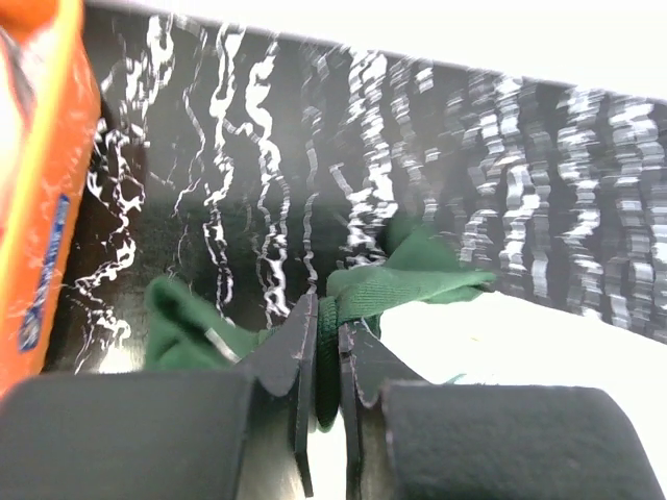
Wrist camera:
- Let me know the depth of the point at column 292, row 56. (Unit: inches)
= 19
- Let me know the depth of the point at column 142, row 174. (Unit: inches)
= 16
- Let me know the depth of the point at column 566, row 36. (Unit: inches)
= 19
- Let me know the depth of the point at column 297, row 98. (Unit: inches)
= 18
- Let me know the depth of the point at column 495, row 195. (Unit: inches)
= 21
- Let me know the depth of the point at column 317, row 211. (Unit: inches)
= 18
